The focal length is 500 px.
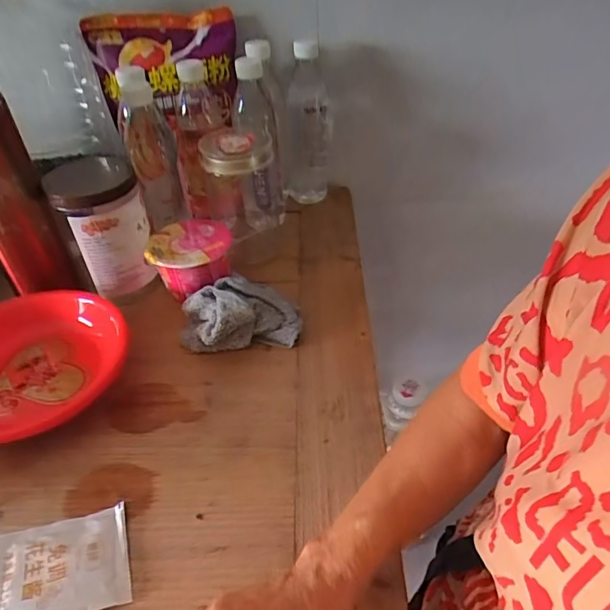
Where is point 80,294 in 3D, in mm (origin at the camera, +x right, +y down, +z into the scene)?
(-251, -12, 555)

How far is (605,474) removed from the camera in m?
0.227

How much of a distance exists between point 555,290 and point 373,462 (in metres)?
0.224

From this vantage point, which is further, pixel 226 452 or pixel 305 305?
pixel 305 305

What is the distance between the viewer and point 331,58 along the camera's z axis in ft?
2.173

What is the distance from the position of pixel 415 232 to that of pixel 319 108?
34.9 centimetres

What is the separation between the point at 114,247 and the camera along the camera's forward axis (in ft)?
1.826

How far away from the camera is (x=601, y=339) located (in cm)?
25.4

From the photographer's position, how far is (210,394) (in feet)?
1.644

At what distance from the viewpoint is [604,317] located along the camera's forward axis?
0.827 ft

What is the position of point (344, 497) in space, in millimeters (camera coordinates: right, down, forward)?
(33, 161, 415)

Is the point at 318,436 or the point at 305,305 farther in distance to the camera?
the point at 305,305

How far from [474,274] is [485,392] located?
0.762m

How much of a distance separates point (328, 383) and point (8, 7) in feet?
1.836

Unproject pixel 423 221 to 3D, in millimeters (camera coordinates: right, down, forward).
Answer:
(232, -162, 968)

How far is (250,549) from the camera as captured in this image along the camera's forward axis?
0.385 metres

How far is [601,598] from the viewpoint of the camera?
227 millimetres

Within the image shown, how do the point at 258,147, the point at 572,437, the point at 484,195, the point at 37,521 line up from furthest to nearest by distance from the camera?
1. the point at 484,195
2. the point at 258,147
3. the point at 37,521
4. the point at 572,437

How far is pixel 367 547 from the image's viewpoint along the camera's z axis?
311 mm

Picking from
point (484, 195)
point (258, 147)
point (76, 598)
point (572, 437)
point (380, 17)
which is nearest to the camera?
point (572, 437)

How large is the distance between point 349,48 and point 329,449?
541mm

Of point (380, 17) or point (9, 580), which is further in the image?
point (380, 17)

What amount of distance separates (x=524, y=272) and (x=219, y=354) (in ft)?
2.633
